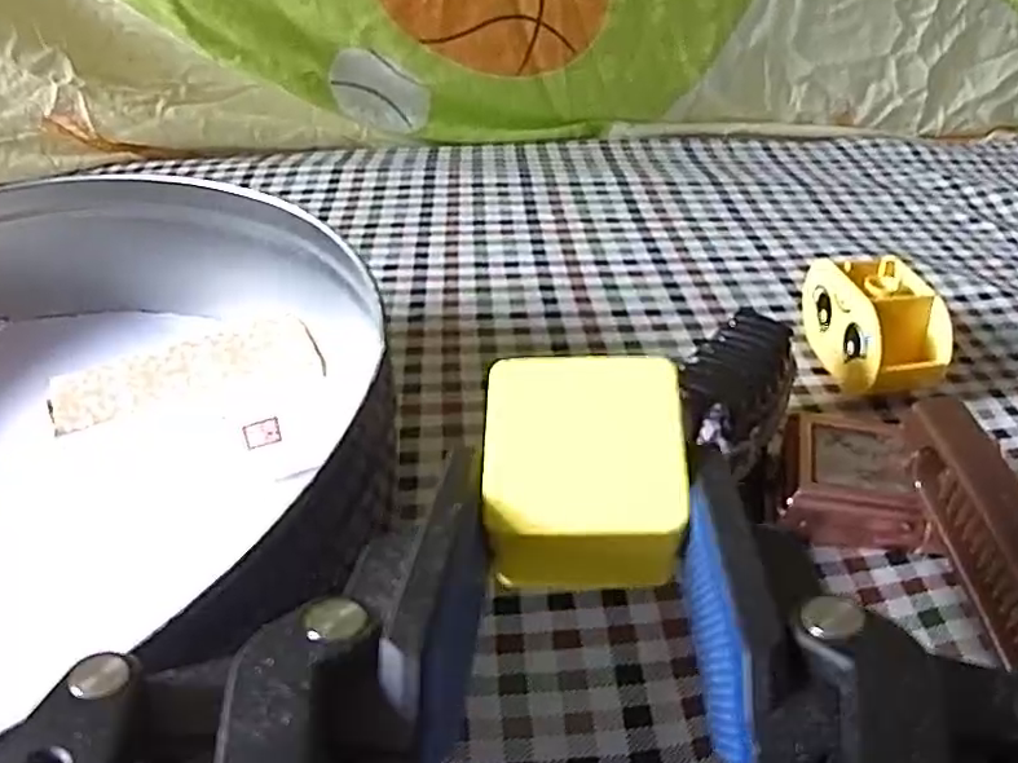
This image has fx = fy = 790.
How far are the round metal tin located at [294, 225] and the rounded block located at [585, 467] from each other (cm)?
From the round metal tin located at [294, 225] to the rounded block located at [585, 467] it is 16.8 cm.

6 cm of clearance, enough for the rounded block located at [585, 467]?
Yes

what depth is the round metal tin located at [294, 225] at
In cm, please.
The round metal tin located at [294, 225] lies at roughly 24.2 cm from the camera.

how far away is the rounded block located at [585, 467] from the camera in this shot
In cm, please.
Relative to the camera, the rounded block located at [585, 467] sits at a depth of 10.9 cm.

